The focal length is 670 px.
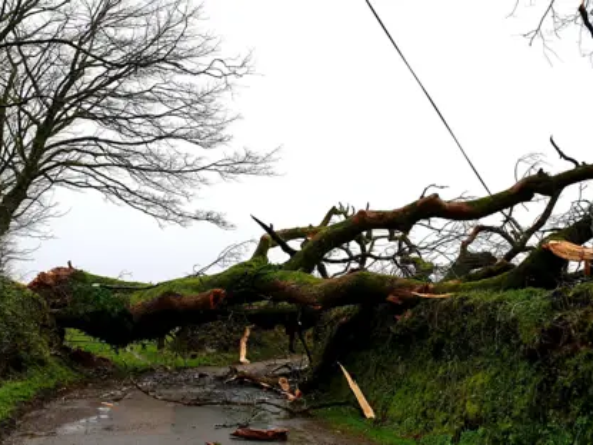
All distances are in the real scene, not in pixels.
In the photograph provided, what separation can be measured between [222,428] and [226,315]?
345 centimetres

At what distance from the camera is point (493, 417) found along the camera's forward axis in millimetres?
5713

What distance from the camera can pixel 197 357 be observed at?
50.8 ft

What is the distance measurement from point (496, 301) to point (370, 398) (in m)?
2.61

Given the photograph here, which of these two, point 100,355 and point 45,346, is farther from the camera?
point 100,355

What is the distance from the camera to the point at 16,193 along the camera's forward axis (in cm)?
1646

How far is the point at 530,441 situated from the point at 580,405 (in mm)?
563

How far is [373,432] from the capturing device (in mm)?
7473

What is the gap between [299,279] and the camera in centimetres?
982

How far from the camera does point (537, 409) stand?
17.1 feet

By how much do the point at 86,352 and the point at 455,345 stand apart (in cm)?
841

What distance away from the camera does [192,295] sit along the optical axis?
35.1 ft

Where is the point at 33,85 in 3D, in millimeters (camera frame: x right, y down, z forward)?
(-6245, -3269, 16314)

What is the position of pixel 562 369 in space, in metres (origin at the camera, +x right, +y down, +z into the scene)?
(2.09, 1.16, 5.13)

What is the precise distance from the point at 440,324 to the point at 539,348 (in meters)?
2.18

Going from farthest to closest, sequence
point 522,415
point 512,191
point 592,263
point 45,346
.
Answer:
point 45,346 → point 512,191 → point 592,263 → point 522,415

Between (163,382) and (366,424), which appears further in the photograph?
(163,382)

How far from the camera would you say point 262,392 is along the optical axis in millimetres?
11312

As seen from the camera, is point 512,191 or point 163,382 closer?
point 512,191

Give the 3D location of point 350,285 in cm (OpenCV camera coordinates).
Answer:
(73, 84, 886)

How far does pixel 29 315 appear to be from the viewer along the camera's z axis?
11449 mm

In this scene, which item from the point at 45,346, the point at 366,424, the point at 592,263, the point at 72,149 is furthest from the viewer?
the point at 72,149

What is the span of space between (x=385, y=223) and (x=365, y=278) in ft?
5.36
